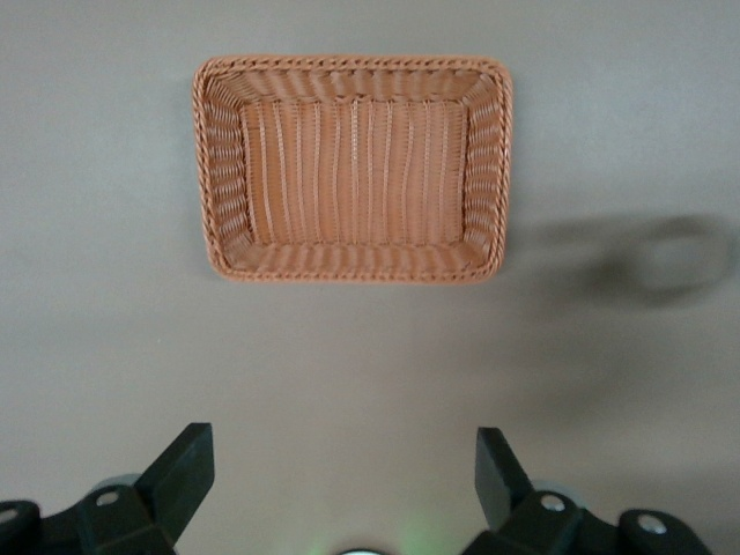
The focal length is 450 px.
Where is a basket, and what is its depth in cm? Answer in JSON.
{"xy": [350, 168], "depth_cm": 55.0}
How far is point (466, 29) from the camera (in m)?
0.516
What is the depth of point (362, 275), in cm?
53.0
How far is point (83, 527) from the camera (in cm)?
9.7
